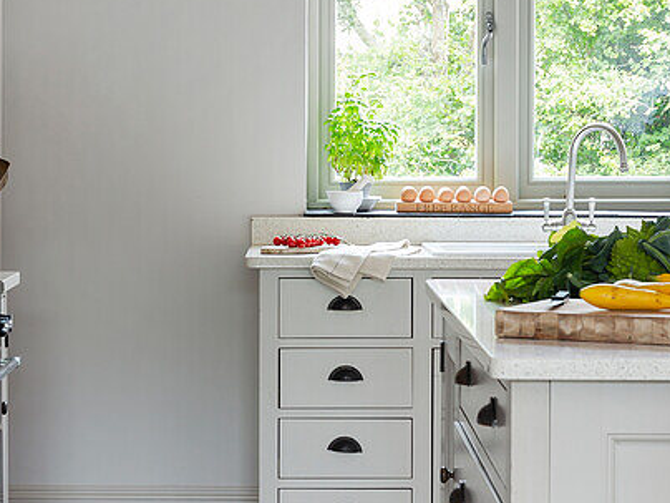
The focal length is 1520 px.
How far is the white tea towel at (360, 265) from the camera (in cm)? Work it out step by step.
Opposite edges: (321, 283), (421, 246)
Real span ≈ 30.2 cm
Apparent span = sqrt((421 - 321)^2 + (283 - 246)^2) = 107 px
Distance = focal length * real span / apparent span = 1520 * 30.2 / 107 = 429.0 cm
